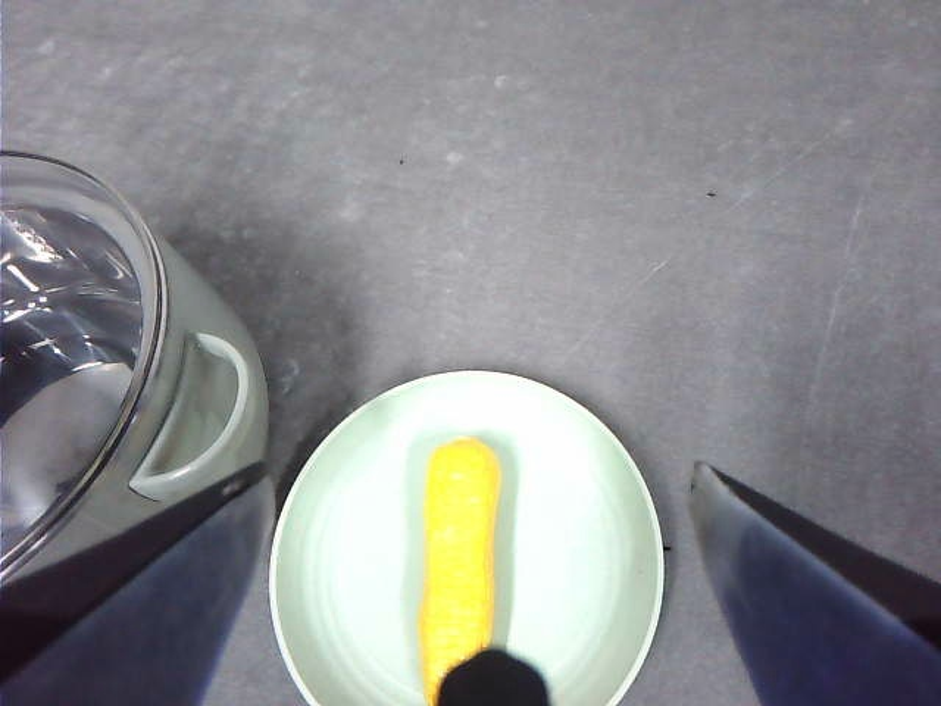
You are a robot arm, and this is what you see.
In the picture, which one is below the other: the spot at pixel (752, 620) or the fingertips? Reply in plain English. In the picture, the spot at pixel (752, 620) is below the fingertips.
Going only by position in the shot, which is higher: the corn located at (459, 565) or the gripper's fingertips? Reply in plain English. In the shot, the gripper's fingertips appear higher than the corn located at (459, 565).
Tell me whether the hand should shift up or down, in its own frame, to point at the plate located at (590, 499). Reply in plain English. To aim directly at the plate located at (590, 499), the end effector must shift, in its own frame, down.
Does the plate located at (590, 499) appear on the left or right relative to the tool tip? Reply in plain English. Relative to my fingers, the plate located at (590, 499) is on my right.
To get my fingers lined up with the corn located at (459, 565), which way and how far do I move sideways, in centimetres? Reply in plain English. Seen from the wrist camera, the corn located at (459, 565) is offset from the fingertips by 1.1 cm to the left.
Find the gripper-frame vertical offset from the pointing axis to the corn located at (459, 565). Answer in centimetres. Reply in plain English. The up/down offset of the corn located at (459, 565) from the tool axis, in the gripper's frame, is 14.2 cm down.
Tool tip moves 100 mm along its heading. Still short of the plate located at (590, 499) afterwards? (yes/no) Yes
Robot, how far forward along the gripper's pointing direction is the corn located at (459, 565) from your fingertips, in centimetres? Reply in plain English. To be level with the corn located at (459, 565), the gripper must still advance 14.9 cm.
